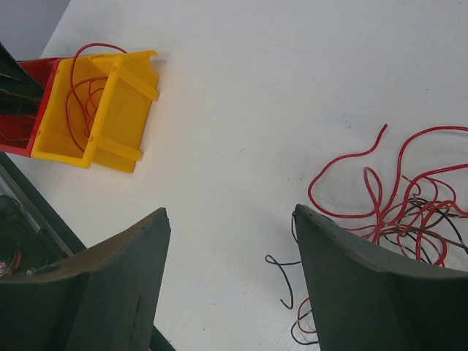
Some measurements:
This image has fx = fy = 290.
Query: For alignment with the yellow bin seen at (126, 95), would you move the gripper left or right?
Result: left
Query: Still short of the yellow bin seen at (126, 95) after the jaws advance 9 centimeters straight ahead?
Result: yep
